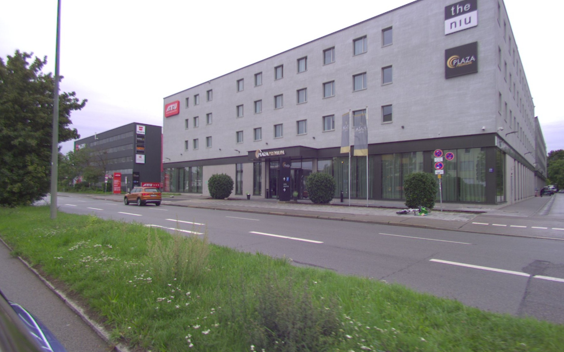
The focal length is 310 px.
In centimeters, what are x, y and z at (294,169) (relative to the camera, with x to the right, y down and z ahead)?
(126, -62, 3126)

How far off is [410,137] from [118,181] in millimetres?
47036

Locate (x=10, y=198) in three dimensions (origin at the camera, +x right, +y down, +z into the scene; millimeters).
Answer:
(-13381, 1068, 15125)

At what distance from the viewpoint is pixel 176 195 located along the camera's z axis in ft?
145

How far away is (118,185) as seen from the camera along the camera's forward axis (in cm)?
5178

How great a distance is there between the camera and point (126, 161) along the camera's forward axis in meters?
56.0

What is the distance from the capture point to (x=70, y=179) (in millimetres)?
68084

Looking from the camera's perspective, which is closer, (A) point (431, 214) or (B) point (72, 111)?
(A) point (431, 214)

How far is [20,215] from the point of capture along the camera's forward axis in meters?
11.9

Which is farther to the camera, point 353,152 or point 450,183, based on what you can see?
point 450,183

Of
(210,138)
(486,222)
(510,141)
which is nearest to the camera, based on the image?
(486,222)

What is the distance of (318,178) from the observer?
23.3 meters

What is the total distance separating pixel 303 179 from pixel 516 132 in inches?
802

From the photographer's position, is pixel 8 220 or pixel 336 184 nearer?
pixel 8 220

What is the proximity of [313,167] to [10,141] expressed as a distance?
21906 millimetres

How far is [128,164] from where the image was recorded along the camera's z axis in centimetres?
5523

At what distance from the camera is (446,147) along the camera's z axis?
21912 millimetres

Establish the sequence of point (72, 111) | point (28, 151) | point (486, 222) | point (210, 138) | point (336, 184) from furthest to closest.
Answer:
1. point (210, 138)
2. point (336, 184)
3. point (72, 111)
4. point (28, 151)
5. point (486, 222)

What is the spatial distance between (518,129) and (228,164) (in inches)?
1246

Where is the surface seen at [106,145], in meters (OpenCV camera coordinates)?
(-36.01, -6.07, 63.02)

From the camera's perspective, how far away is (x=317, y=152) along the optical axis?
29465 mm

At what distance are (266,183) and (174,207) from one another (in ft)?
35.2

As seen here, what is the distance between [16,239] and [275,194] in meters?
31.5
